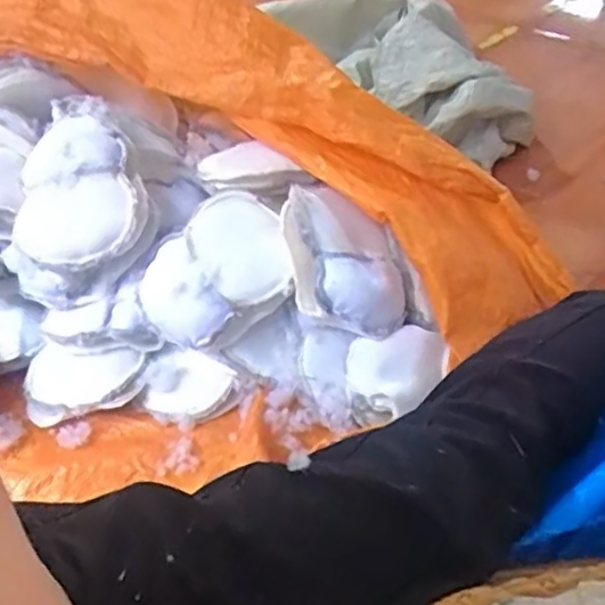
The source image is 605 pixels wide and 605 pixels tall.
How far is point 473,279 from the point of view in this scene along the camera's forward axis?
766 millimetres

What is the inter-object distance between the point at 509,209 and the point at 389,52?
533 millimetres

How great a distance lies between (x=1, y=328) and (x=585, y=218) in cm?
83.1

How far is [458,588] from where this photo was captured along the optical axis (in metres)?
0.476

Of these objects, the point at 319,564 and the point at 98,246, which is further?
the point at 98,246

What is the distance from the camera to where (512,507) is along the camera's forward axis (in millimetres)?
526

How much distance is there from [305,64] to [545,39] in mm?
1125

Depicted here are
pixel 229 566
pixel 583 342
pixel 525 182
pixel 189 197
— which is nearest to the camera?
pixel 229 566

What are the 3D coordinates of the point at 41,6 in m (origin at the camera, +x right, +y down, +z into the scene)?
(-0.326, -0.371, 0.867)

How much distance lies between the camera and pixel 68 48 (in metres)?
0.841

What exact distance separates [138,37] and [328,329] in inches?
17.24

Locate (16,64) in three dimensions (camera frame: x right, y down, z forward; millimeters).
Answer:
(-350, -292, 850)

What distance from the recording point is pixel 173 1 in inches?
33.06

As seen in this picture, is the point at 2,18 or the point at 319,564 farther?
the point at 2,18

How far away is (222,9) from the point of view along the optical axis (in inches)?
32.78

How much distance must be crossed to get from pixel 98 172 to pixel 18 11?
276mm

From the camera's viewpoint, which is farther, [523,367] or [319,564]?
[523,367]

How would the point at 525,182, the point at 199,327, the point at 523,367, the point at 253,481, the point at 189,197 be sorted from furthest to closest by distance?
1. the point at 525,182
2. the point at 189,197
3. the point at 199,327
4. the point at 523,367
5. the point at 253,481

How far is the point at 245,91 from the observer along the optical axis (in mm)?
812

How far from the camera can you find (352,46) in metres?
1.415

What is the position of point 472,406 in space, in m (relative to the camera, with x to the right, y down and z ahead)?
(0.143, 0.087, 0.580)

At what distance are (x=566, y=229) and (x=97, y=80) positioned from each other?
704mm

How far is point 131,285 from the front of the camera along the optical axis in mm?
779
